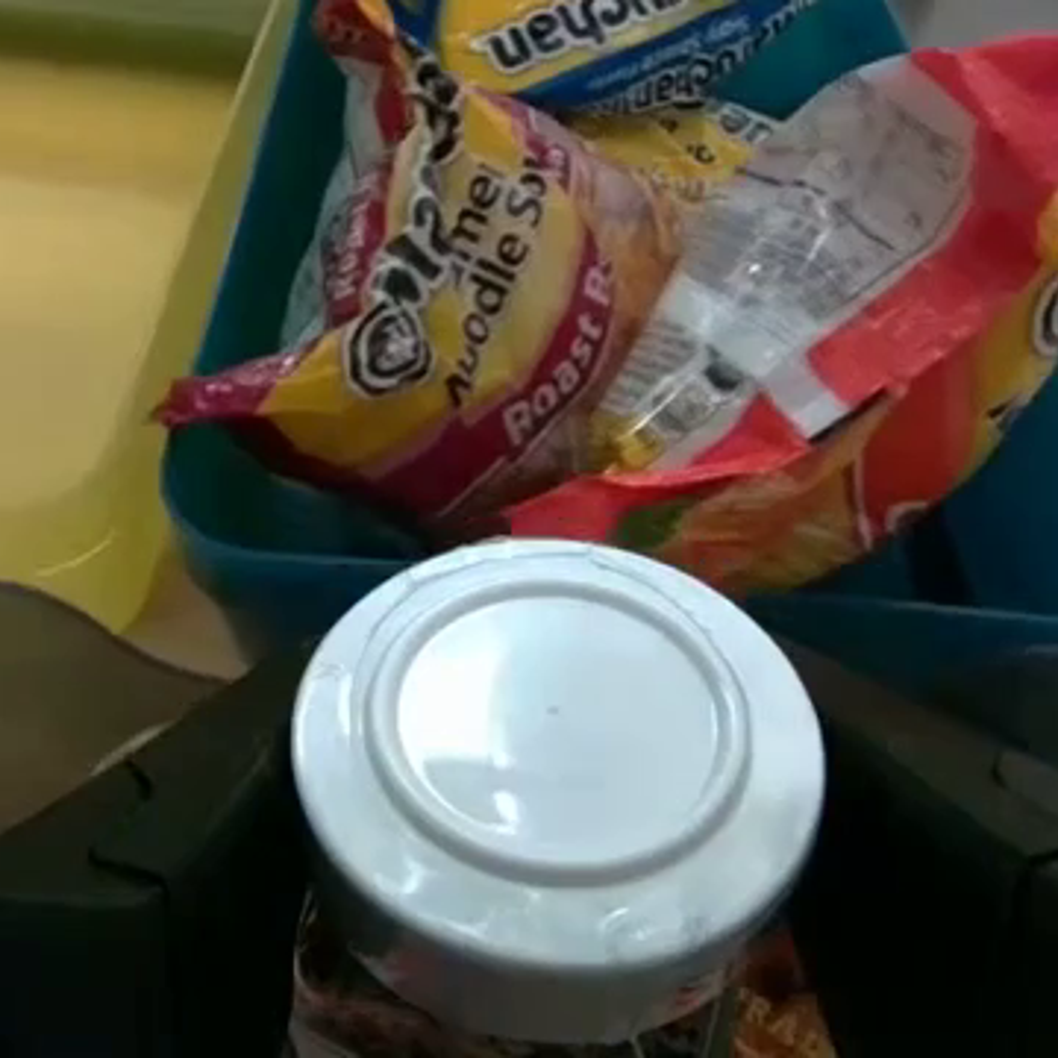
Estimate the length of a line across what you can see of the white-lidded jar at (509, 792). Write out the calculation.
Real span ≈ 4.2 cm
Edge pixels: (298, 792), (821, 792)
Span in the image = 821 - 298 = 523 px
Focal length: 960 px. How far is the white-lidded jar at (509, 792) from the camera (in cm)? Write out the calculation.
Depth = focal length * real span / span in the image = 960 * 4.2 / 523 = 7.7 cm
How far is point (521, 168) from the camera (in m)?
0.19
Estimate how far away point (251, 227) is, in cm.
21.2
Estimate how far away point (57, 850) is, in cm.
6.1
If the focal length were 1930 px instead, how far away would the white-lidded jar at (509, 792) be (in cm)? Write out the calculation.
Depth = focal length * real span / span in the image = 1930 * 4.2 / 523 = 15.5 cm
